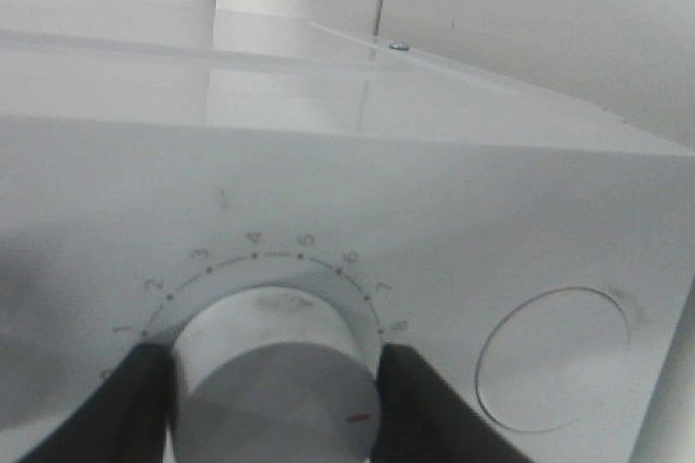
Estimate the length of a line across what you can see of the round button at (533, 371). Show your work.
Physical size ≈ 3.3 cm
Opposite edges: (480, 403), (624, 317)
Size in the image = √((624 − 480)² + (403 − 317)²) = 168 px
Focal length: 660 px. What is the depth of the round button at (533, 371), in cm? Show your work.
Depth = focal length × physical size ÷ size in the image = 660 × 3.3 ÷ 168 = 13.0 cm
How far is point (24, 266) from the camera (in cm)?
10.8
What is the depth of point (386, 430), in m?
0.111
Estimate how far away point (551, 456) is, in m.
0.147
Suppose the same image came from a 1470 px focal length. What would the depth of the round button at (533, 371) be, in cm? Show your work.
Depth = focal length × physical size ÷ size in the image = 1470 × 3.3 ÷ 168 = 28.9 cm
